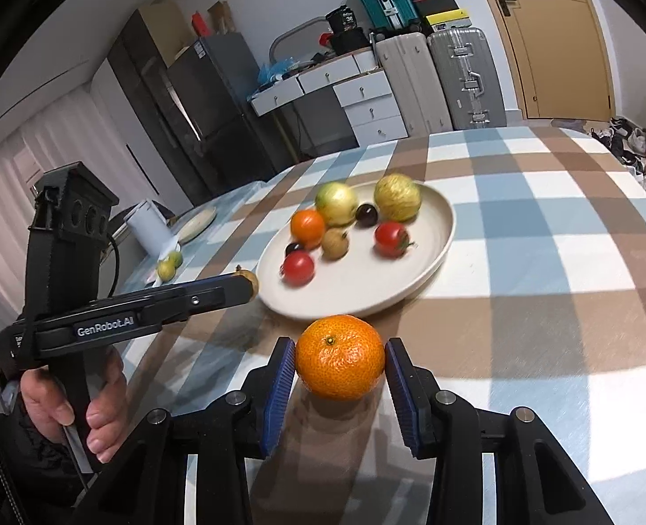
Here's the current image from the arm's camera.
Estimate the camera's range to pixel (358, 506). (in cm) Format: JSON
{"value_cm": 10.2}
Find the depth of pixel (357, 405). (in cm) Format: JSON
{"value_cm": 15.3}
Straight-line distance, pixel (375, 347) to pixel (358, 506)? (in cm) Format: JSON
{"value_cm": 9.5}
Which one is deeper in the image, pixel (302, 128) or pixel (183, 389)? Format: JSON
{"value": "pixel (302, 128)"}
Checking: how far is pixel (183, 389) from pixel (302, 128)? (in cm) Format: JSON
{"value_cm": 239.2}
